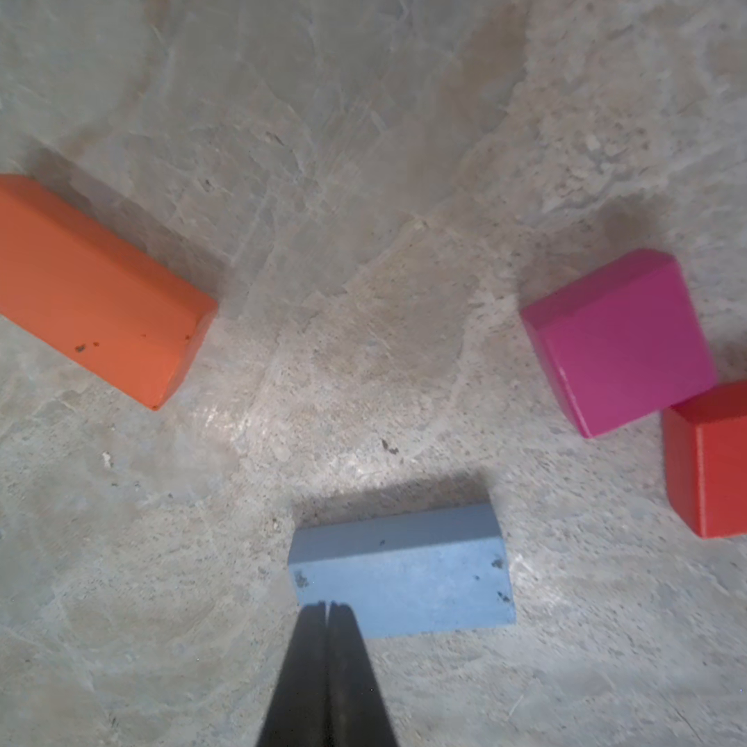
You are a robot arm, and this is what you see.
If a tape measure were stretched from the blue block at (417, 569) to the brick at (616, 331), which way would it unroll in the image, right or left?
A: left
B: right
B
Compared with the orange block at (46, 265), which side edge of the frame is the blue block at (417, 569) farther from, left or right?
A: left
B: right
A
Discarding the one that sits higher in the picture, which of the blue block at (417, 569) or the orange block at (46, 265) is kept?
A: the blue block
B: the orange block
A
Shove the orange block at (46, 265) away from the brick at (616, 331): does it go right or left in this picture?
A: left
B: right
A
